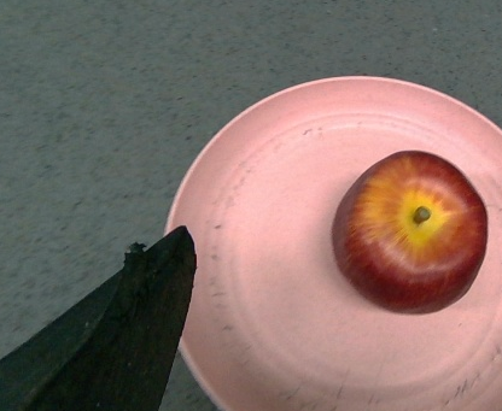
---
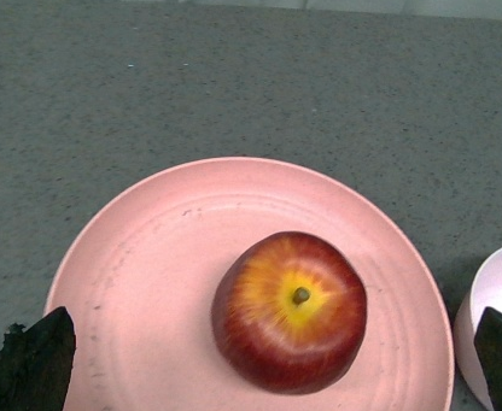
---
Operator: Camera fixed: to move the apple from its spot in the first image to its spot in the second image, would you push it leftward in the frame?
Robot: yes
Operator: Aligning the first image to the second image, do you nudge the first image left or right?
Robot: left
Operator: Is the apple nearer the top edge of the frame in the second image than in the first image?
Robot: no
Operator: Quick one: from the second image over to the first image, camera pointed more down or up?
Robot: down
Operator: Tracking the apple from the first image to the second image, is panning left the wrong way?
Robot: no
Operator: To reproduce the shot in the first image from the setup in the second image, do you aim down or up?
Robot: down
